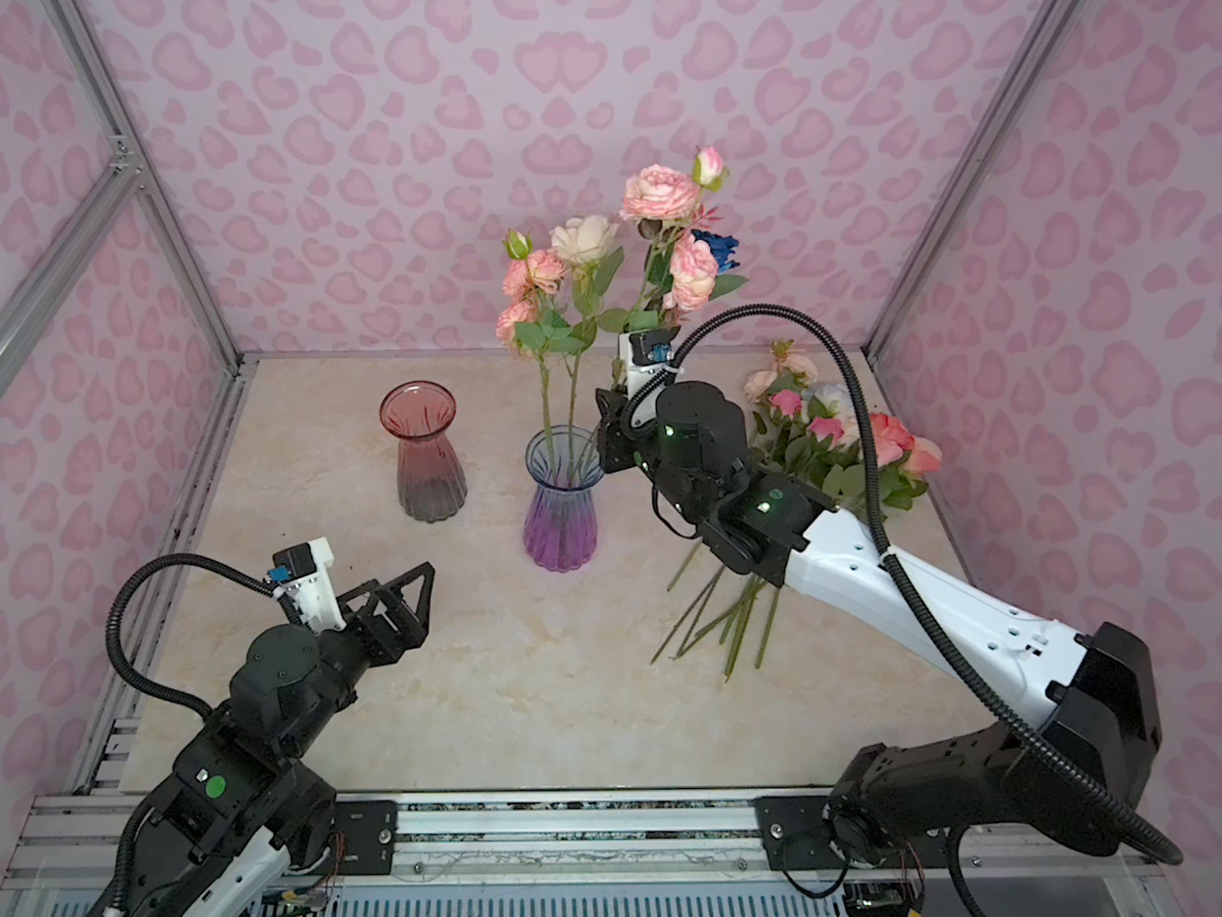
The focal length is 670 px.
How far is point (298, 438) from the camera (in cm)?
113.9
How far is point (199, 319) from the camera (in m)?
1.171
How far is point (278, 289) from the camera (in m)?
1.163
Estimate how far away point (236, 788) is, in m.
0.533
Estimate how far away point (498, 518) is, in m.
1.022
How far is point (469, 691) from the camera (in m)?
0.863
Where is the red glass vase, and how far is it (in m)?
(432, 486), 0.939 m
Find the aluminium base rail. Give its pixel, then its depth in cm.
(43, 839), 77.8 cm
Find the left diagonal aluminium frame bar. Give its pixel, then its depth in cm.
(61, 263), 78.6 cm
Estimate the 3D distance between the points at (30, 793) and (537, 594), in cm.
63.6
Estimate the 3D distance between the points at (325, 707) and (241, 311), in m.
0.806
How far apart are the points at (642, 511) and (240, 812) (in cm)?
65.9
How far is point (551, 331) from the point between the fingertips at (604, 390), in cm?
8.9
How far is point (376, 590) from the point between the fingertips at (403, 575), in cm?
9.3
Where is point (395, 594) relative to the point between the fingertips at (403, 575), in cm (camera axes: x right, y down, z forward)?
0.9, -0.5, -9.5
